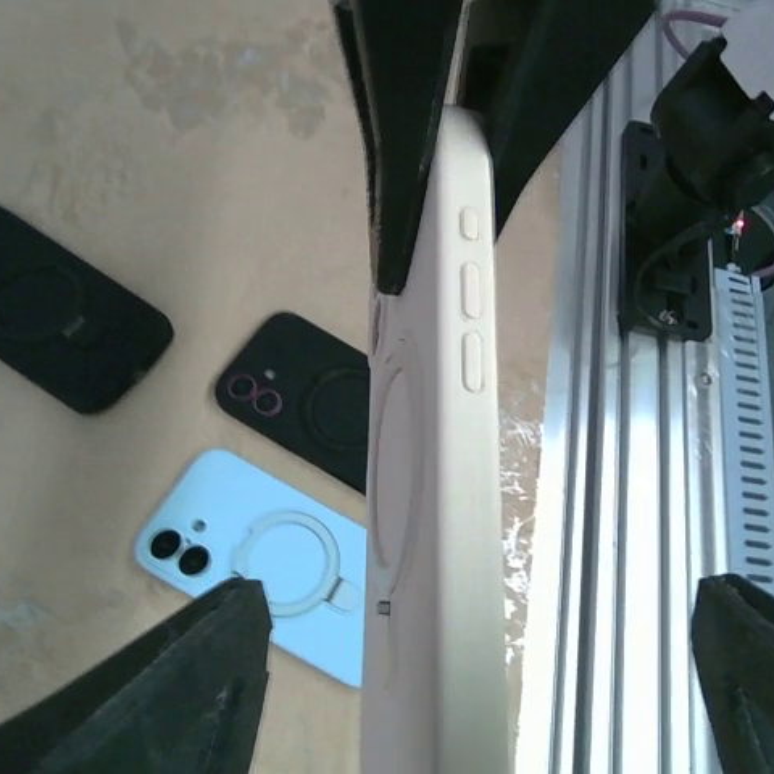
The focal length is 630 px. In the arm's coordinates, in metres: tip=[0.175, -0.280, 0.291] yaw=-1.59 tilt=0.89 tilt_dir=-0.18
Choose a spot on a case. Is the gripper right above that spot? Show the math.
Case: pixel (437, 468)
Spot straight below the gripper: (475, 614)
Error right in the picture ≈ -0.006 m
Error up in the picture ≈ 0.023 m
Picture right, in the arm's axes = (cos(yaw), sin(yaw)) = (cos(-1.59), sin(-1.59)) = (-0.019, -1.000)
Picture up, in the arm's axes = (-sin(yaw), cos(yaw)) = (1.000, -0.019)
Move = error right · picture right + error up · picture up = -0.006 · (-0.019, -1.000) + 0.023 · (1.000, -0.019) = (0.023, 0.006) m
New position = tip + move = (0.175, -0.280) + (0.023, 0.006) = (0.198, -0.274) m
Distance to move = √(0.023² + 0.006²) = 0.024 m
Lined up (within 0.02 m)? 0.024 ≥ 0.02, so no
